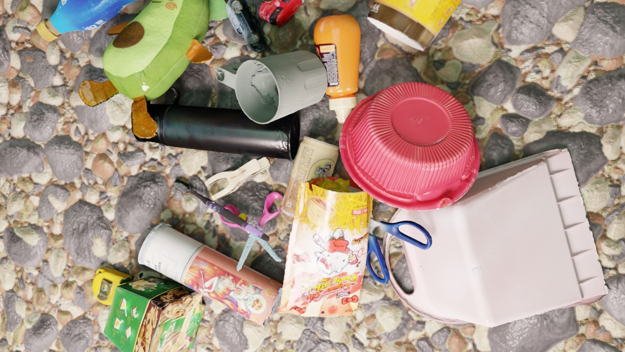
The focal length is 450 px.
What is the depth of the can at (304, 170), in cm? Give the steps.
Edges: (316, 139), (291, 217)
Actual size across the line of sight ≈ 12.0 cm
Apparent size = √((316 − 291)² + (217 − 139)²) = 82 px
Distance = focal length × actual size / apparent size = 450 × 12.0 / 82 = 65.9 cm
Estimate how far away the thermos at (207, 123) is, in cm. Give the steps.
Edges: (148, 113), (299, 139)
Actual size across the line of sight ≈ 22.9 cm
Apparent size = √((299 − 148)² + (139 − 113)²) = 153 px
Distance = focal length × actual size / apparent size = 450 × 22.9 / 153 = 67.4 cm
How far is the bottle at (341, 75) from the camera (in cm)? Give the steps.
Edges: (339, 14), (339, 123)
Actual size across the line of sight ≈ 15.6 cm
Apparent size = 123 − 14 = 109 px
Distance = focal length × actual size / apparent size = 450 × 15.6 / 109 = 64.4 cm
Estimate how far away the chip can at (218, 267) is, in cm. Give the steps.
Edges: (143, 240), (273, 306)
Actual size across the line of sight ≈ 22.1 cm
Apparent size = √((273 − 143)² + (306 − 240)²) = 146 px
Distance = focal length × actual size / apparent size = 450 × 22.1 / 146 = 68.1 cm
